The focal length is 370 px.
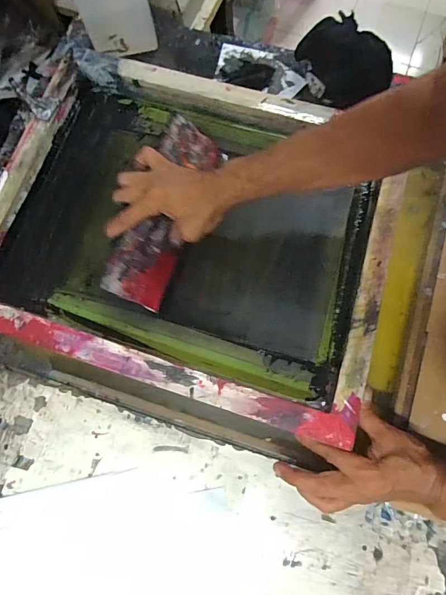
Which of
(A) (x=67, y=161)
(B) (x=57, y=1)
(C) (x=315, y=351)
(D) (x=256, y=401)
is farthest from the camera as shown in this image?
(B) (x=57, y=1)

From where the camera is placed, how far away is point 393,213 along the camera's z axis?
44.1 cm

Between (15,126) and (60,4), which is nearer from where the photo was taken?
(15,126)

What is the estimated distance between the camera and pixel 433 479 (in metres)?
0.370

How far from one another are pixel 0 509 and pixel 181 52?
0.656 m

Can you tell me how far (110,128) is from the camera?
52.6cm

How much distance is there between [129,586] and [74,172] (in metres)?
0.505

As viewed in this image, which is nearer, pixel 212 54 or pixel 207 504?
pixel 207 504

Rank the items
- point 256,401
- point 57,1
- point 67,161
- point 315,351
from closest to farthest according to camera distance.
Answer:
point 256,401 → point 315,351 → point 67,161 → point 57,1

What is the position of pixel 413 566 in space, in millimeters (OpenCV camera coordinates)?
(208, 289, 409)

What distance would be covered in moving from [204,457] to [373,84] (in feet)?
1.864

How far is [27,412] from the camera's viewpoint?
0.465 meters

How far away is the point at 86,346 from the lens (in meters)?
0.429

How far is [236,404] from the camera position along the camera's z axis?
407 mm

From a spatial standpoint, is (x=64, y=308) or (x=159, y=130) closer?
(x=64, y=308)

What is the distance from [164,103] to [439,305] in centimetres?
46.7

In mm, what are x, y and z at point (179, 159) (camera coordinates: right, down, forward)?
(-54, -177, 466)

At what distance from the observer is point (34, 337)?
43.8cm

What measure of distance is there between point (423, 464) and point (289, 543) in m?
0.171

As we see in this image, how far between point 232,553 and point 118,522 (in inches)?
5.19

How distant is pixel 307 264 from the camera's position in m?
0.474

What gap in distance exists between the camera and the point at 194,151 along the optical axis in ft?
1.571

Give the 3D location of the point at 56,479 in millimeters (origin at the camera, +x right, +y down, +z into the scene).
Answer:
(-190, 207, 446)
